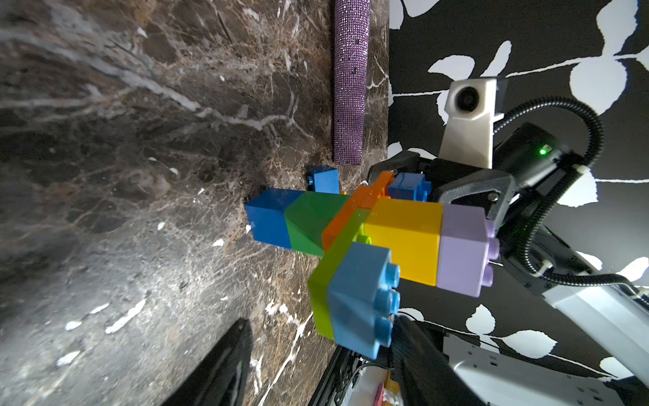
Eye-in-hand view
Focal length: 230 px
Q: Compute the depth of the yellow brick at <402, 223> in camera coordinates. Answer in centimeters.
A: 12.7 cm.
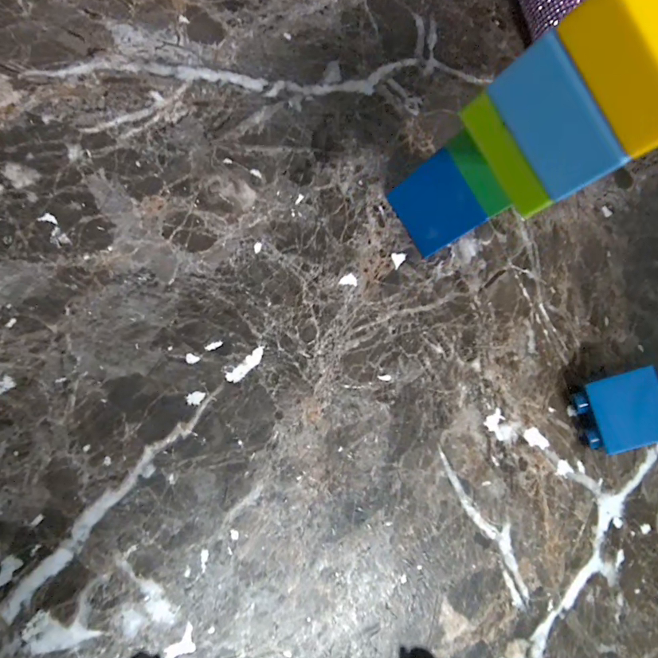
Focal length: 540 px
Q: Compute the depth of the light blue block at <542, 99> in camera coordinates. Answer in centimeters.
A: 12.1 cm.
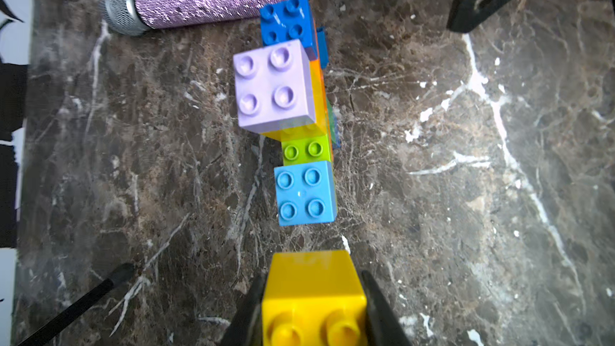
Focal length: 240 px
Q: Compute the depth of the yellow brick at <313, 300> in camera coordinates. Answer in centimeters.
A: 7.1 cm.
